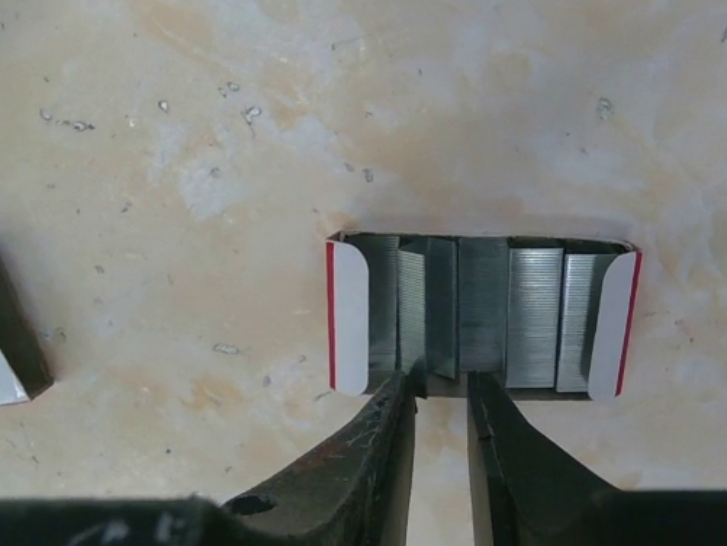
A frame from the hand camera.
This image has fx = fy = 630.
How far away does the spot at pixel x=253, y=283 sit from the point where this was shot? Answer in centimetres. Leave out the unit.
15.9
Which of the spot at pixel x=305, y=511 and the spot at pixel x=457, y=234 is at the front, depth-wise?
spot at pixel x=305, y=511
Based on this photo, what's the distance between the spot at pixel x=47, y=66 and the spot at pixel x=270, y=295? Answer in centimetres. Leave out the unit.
6.8
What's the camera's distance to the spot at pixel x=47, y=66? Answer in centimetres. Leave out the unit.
14.6
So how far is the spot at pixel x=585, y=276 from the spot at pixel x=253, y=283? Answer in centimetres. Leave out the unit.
8.0
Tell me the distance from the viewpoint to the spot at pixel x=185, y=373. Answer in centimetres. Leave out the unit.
16.9
